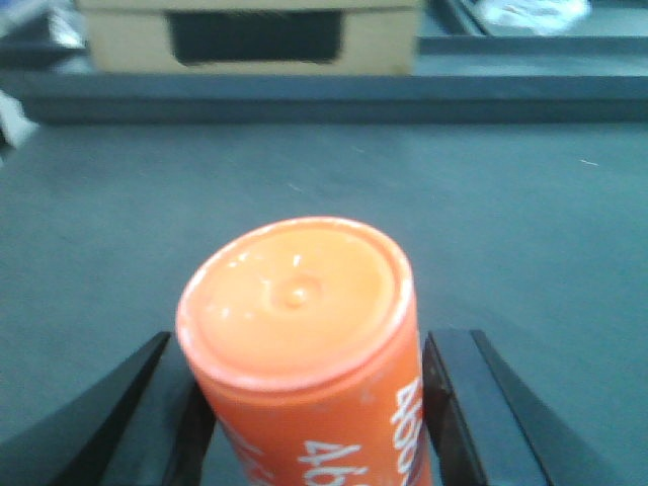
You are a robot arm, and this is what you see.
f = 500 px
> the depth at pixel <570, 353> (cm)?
It's roughly 44.8 centimeters from the lens.
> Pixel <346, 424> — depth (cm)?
About 9.8 centimeters from the camera.
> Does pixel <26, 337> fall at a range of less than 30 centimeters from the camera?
No
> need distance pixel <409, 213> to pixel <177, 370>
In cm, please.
Close to 52.5 centimeters.
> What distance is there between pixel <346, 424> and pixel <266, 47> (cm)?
That's roughly 69.2 centimeters.
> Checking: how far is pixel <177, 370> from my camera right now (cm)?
10.3 centimeters or so.
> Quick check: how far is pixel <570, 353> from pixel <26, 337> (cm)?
It's about 48.7 centimeters.
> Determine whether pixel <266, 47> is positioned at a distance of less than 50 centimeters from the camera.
No
